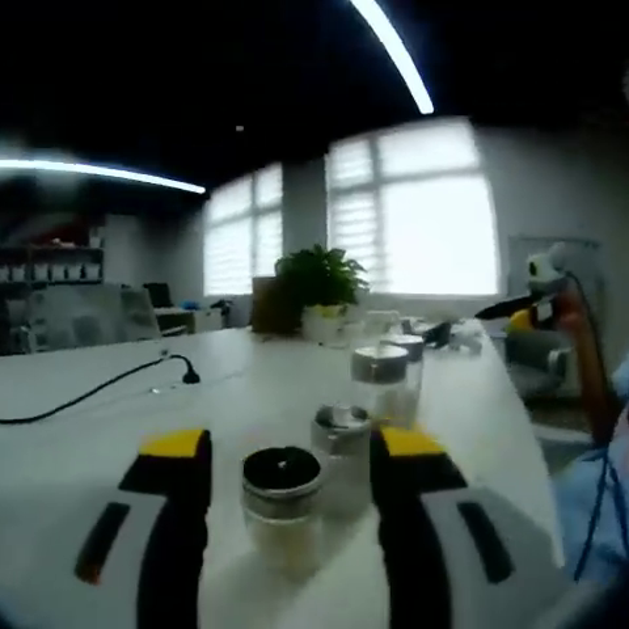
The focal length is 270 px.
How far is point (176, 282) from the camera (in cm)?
488.9
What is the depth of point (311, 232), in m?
3.033
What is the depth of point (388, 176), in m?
2.425
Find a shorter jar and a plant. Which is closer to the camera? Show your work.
Shorter jar: pixel (281, 477), depth: about 11.7 cm
Plant: pixel (316, 275), depth: about 105.5 cm
Compare the depths: 11.7 < 105.5
Answer: shorter jar
